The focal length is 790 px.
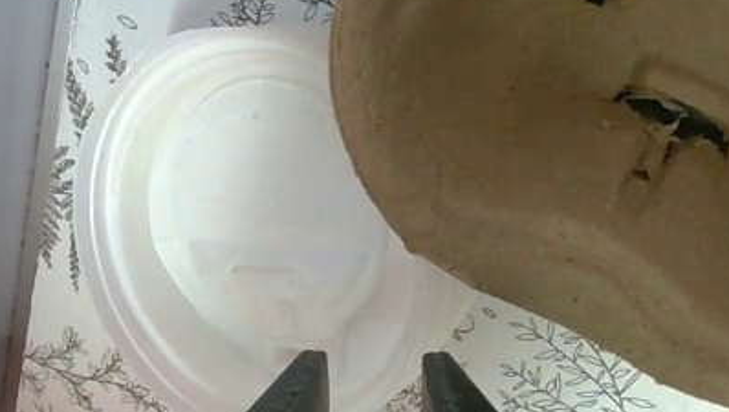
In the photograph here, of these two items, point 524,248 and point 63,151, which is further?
point 63,151

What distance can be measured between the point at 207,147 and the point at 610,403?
12.1 centimetres

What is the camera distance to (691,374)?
11.5 centimetres

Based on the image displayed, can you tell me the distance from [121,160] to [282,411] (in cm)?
9.9

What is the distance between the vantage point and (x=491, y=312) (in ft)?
0.686

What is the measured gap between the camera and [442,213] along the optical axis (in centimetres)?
12.5

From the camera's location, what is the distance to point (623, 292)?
11.7 cm

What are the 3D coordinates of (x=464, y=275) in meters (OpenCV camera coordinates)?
(0.016, 0.011, 0.126)

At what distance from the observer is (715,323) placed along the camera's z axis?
0.373 feet

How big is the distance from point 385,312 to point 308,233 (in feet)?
0.080

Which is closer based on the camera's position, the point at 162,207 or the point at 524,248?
the point at 524,248

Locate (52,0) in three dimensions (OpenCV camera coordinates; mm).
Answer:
(-103, -68, 269)

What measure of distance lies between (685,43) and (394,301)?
0.078 meters

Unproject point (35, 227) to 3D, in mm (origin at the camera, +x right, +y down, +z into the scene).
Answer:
(-115, 8, 279)

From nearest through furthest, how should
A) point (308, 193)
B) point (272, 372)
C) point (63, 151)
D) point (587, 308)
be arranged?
1. point (587, 308)
2. point (308, 193)
3. point (272, 372)
4. point (63, 151)

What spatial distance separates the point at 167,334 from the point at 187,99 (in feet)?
0.189

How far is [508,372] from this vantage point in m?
0.212

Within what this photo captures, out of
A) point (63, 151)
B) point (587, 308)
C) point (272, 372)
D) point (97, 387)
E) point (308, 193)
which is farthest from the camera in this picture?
point (97, 387)

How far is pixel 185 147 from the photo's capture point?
18.0 centimetres

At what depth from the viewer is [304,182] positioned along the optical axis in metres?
0.172

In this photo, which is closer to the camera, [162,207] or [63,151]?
[162,207]

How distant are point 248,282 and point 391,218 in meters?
0.068

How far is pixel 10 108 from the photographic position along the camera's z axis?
0.905ft
